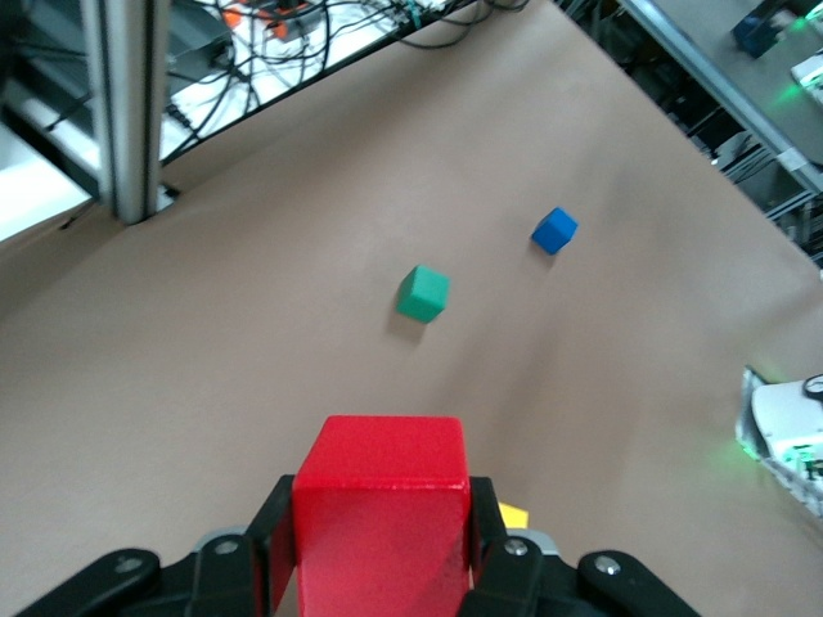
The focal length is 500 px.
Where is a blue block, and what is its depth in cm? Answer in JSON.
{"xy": [556, 230], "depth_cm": 82.0}
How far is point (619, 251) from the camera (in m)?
0.97
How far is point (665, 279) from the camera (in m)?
1.01
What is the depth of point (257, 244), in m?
0.61
